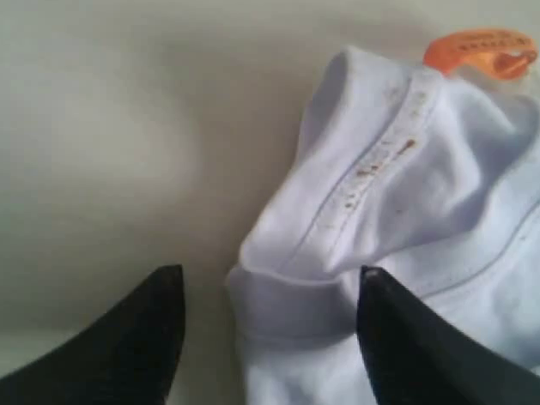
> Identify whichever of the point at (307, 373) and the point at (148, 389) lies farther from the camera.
the point at (307, 373)
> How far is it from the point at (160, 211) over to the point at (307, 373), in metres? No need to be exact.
around 0.06 meters
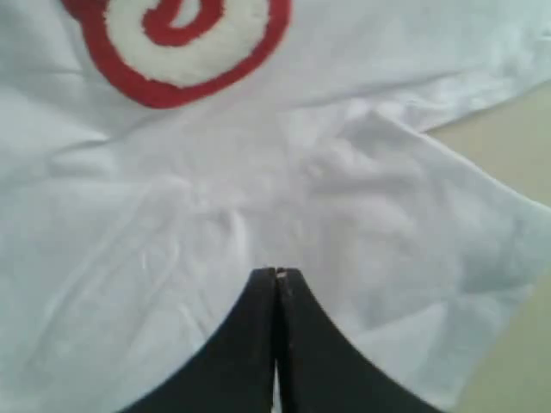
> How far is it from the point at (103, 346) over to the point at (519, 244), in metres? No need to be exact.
around 0.21 meters
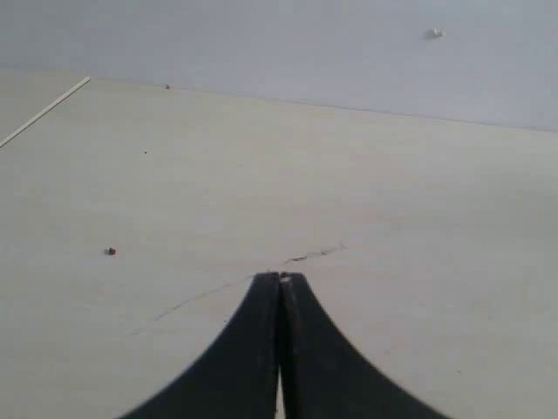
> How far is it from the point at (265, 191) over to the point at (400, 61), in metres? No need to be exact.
around 0.31 meters
